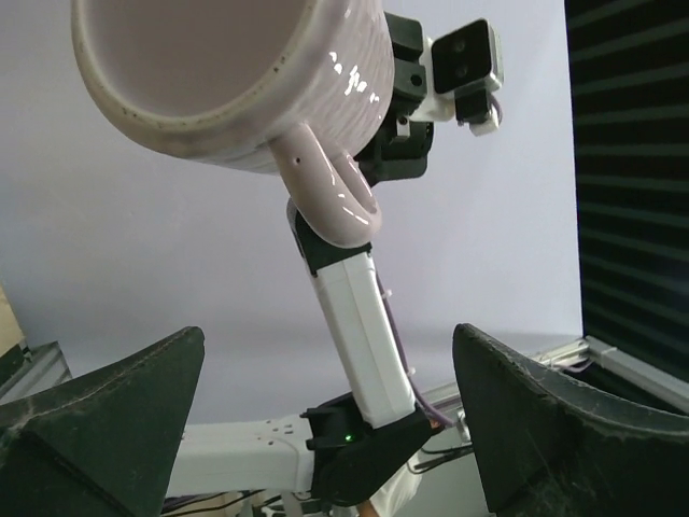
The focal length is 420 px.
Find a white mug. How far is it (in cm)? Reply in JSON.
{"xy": [273, 86], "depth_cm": 11.8}
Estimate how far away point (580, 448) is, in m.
0.068
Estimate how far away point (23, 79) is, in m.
0.540
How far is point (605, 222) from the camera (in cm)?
212.0
